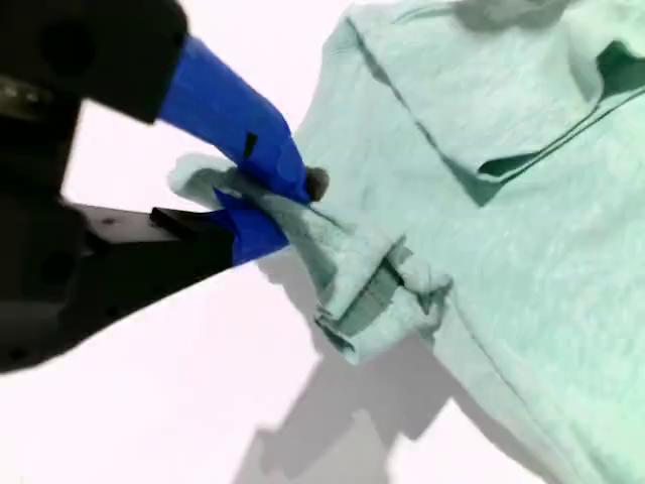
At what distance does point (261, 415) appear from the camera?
162mm

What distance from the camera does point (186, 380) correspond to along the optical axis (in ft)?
0.627

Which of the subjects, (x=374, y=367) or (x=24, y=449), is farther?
(x=24, y=449)

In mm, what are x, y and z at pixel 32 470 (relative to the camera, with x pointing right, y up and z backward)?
(-163, -136, -233)

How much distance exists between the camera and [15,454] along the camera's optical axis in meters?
0.246

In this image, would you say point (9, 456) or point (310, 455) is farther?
point (9, 456)

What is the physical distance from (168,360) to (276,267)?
7.3 centimetres

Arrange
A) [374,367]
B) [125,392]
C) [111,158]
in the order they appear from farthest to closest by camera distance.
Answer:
[111,158] → [125,392] → [374,367]

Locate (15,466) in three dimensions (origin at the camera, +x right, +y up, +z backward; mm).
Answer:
(-179, -140, -243)

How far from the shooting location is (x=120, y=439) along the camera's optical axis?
7.99 inches

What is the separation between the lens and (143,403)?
20.2cm

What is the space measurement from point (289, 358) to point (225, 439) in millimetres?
43

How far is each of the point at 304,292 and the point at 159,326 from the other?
3.53 inches

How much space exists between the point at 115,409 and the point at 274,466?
0.105 m

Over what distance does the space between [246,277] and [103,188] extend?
0.571 feet

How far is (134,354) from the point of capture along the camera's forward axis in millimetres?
217

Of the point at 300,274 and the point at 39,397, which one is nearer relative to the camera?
the point at 300,274

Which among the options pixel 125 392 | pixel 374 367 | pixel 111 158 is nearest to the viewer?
pixel 374 367

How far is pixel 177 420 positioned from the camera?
0.611ft

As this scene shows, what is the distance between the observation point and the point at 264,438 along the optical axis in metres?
0.159

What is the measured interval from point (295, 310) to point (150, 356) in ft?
0.293

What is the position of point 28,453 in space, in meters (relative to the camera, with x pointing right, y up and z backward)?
(-0.170, -0.130, -0.240)

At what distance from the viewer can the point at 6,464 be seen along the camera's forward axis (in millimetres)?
249
